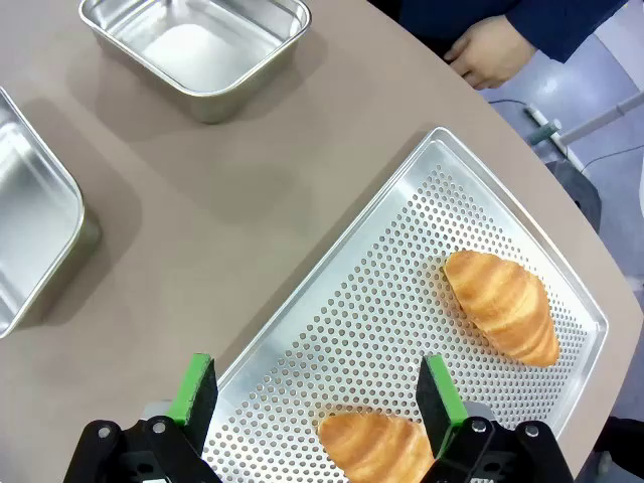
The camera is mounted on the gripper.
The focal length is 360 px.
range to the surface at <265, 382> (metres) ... 0.247
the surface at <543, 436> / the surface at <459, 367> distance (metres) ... 0.216
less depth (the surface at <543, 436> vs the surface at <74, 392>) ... surface at <543, 436>
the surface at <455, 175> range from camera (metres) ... 0.307
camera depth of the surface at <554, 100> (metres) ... 1.570
